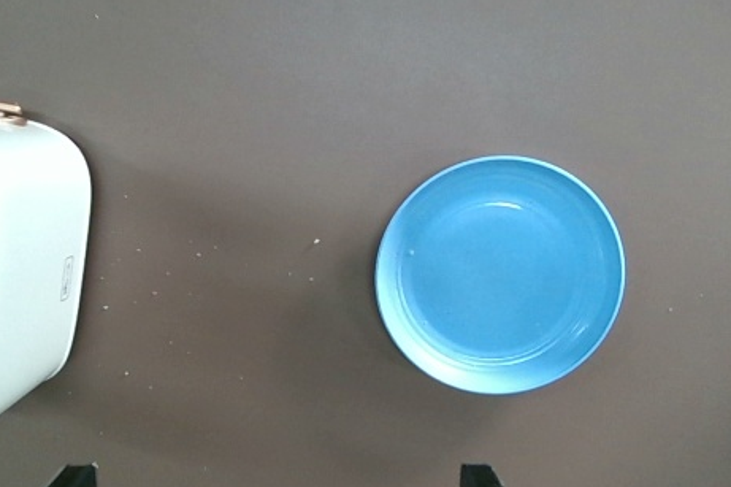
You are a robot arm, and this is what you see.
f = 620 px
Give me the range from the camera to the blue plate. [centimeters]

51.5 centimeters

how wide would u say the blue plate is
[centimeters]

19.6 centimeters

